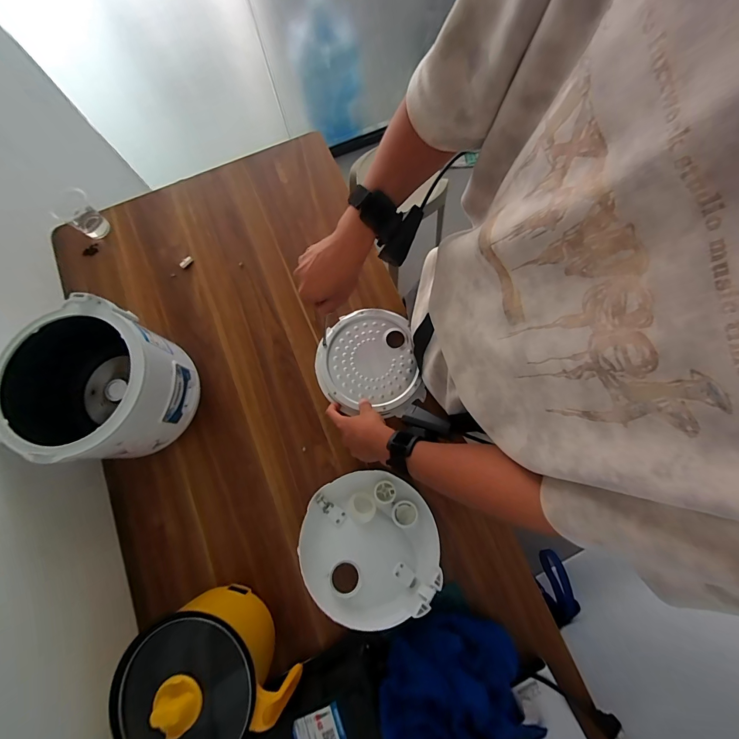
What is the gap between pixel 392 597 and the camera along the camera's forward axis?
0.499 m

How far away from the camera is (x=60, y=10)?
93.0 cm

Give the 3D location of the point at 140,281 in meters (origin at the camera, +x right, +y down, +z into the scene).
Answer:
(-0.461, -0.177, 0.698)

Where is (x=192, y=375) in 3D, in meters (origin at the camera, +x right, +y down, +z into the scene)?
(-0.297, 0.011, 0.582)

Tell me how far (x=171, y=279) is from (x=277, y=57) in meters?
1.094

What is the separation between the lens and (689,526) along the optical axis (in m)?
0.207

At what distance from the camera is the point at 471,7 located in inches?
10.59

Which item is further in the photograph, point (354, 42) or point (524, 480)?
point (354, 42)

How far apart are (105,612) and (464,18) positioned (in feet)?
2.780

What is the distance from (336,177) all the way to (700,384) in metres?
0.732

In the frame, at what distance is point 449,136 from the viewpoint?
34.0cm

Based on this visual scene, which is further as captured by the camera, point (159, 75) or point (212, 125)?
point (212, 125)

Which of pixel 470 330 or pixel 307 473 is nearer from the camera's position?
pixel 470 330

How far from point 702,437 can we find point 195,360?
681 millimetres

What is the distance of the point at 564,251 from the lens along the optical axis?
0.229m

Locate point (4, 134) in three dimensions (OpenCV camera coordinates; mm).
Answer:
(-1113, -717, 1057)

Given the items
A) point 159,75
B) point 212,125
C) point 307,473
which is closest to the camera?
point 307,473

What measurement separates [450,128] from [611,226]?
0.211 meters

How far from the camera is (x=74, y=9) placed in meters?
0.938

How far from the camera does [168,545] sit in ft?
1.916

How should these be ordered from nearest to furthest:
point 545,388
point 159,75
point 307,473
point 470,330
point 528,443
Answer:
1. point 545,388
2. point 528,443
3. point 470,330
4. point 307,473
5. point 159,75

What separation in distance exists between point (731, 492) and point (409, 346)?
0.472 m

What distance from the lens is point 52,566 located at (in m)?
0.531
